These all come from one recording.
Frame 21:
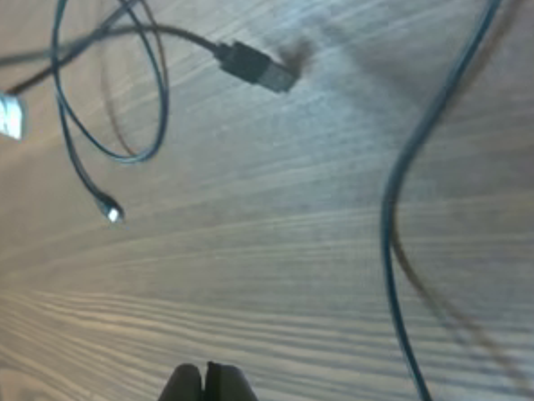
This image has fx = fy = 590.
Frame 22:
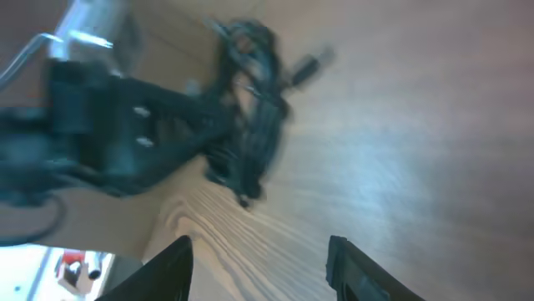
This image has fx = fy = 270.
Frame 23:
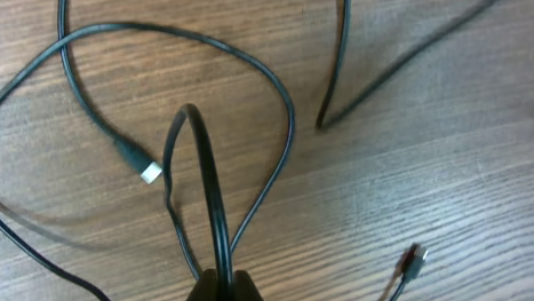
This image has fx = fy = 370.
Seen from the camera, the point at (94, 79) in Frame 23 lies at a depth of 174 millimetres.
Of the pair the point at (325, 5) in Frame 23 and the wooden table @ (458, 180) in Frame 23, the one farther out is the wooden table @ (458, 180) in Frame 23.
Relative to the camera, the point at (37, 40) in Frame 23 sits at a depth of 162 millimetres.
